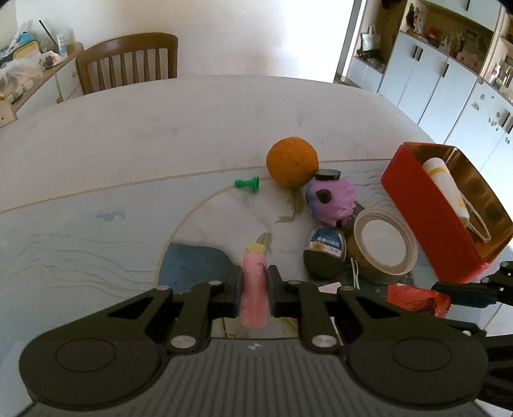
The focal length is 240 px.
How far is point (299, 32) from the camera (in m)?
0.894
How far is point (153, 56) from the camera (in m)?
0.780
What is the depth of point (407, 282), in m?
0.200
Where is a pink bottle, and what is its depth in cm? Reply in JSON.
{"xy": [255, 289], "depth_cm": 13.1}
